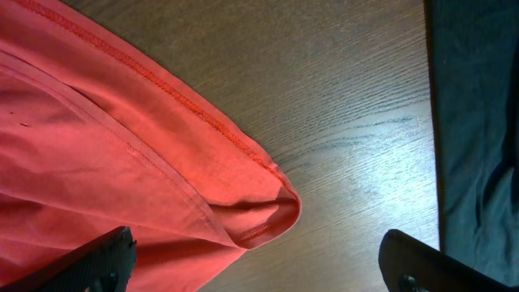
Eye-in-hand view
Which way is the red-orange cloth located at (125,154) from the fingertips, left or right, and how far?
Answer: 11.2 centimetres left
